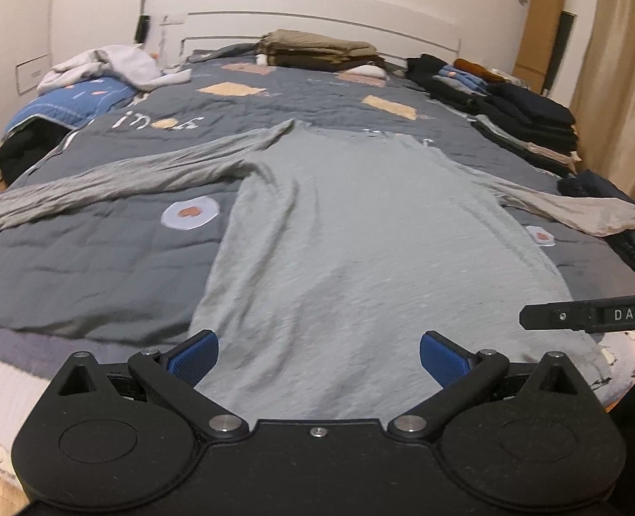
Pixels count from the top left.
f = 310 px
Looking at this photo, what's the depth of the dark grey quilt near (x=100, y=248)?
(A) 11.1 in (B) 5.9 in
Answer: A
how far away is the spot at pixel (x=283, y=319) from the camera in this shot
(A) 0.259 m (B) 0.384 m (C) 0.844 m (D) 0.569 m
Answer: A
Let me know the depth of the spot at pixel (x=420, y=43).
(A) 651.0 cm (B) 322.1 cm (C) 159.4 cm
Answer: C
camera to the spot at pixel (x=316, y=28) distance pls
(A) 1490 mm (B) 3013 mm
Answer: A
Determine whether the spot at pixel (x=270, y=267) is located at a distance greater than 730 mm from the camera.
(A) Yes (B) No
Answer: B
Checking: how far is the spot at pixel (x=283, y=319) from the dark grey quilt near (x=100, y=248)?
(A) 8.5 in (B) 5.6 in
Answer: A
